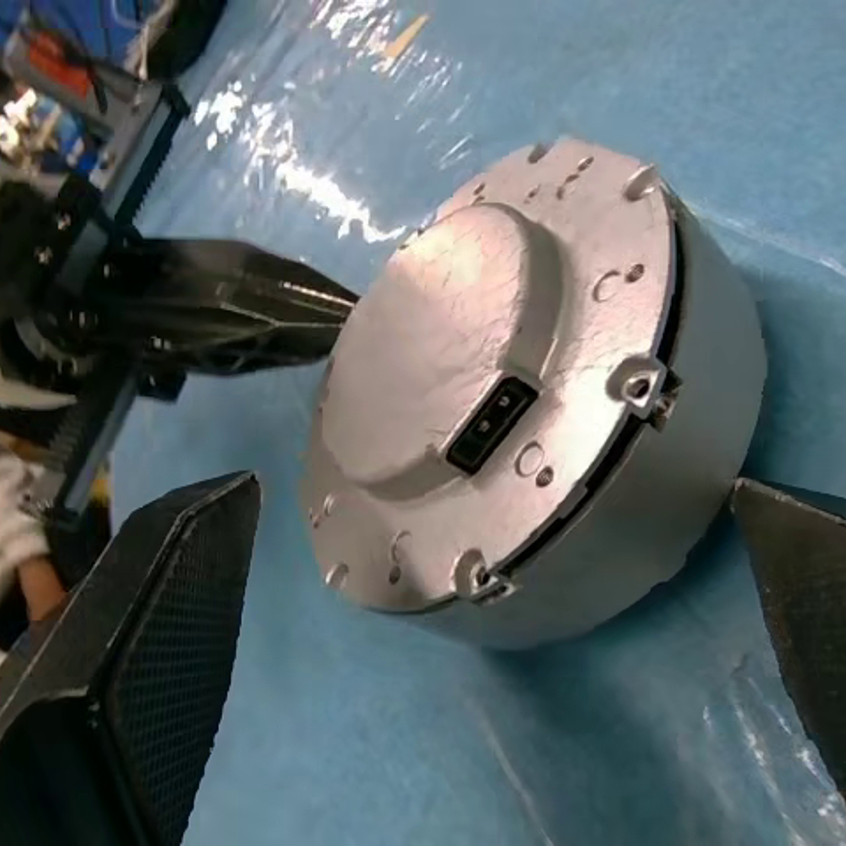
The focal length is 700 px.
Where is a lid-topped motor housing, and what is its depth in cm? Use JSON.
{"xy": [536, 418], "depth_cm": 9.4}
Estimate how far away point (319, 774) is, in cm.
16.4
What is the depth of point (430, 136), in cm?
25.6
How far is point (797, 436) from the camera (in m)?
0.11
